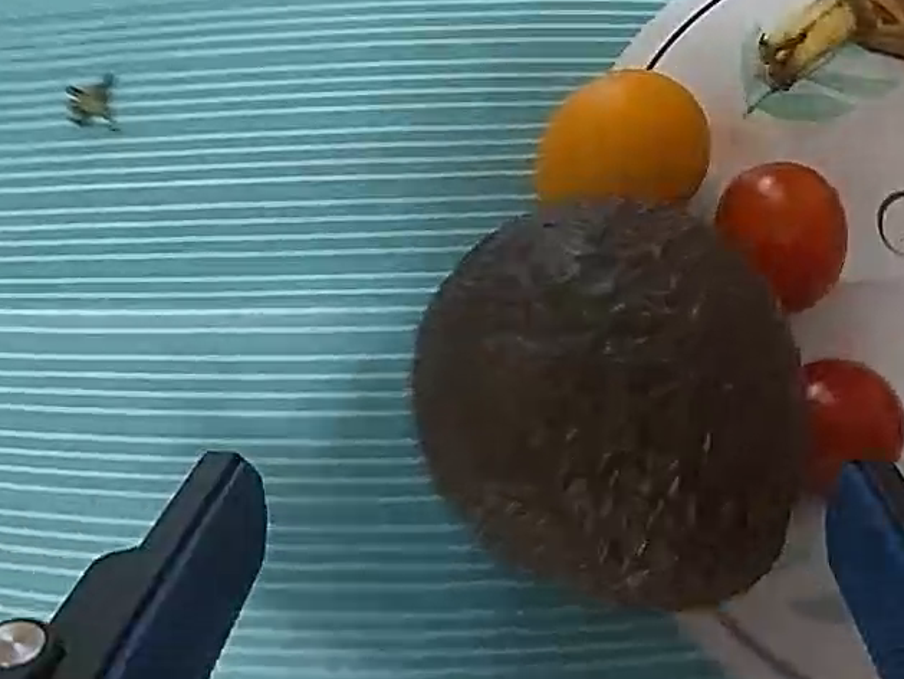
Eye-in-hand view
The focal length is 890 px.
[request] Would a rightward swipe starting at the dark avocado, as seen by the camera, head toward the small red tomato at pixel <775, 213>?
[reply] Yes
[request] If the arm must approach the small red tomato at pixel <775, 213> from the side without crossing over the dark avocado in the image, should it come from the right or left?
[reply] Right
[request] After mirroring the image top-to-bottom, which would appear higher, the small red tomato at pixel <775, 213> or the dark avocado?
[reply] The dark avocado
